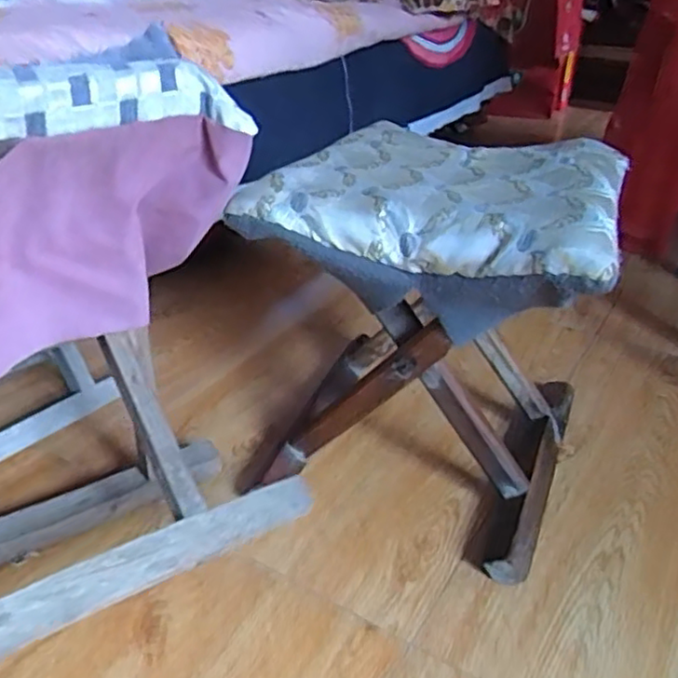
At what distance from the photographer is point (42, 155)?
436mm

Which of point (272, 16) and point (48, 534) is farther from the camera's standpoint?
point (272, 16)

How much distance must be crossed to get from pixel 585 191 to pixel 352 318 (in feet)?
1.631

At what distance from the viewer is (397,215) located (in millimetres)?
511

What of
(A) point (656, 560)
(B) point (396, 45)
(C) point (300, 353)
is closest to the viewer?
(A) point (656, 560)

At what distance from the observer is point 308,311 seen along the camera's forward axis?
1035mm

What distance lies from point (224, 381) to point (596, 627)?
50.8 cm

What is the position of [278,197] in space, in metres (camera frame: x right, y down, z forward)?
(-0.047, -0.110, 0.518)

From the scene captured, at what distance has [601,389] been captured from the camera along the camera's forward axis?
86.7cm

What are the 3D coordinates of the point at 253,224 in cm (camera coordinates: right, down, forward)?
(-6.6, -8.8, 51.5)

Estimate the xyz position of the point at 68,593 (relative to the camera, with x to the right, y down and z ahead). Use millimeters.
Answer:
(-173, 163, 426)

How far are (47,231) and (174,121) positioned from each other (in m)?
0.118

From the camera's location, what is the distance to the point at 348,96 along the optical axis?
134.6cm

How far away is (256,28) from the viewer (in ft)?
3.689

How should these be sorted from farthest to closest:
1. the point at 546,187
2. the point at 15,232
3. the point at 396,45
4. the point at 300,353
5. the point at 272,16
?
1. the point at 396,45
2. the point at 272,16
3. the point at 300,353
4. the point at 546,187
5. the point at 15,232

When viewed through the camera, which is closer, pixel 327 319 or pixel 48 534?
pixel 48 534

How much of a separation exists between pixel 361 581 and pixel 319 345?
1.350ft

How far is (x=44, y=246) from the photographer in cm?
47.1

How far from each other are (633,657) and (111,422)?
1.853ft

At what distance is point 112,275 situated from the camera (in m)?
0.506

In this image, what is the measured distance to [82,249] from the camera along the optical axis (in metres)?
0.484

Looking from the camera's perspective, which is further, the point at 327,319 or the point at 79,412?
the point at 327,319

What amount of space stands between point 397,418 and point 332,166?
1.073 ft
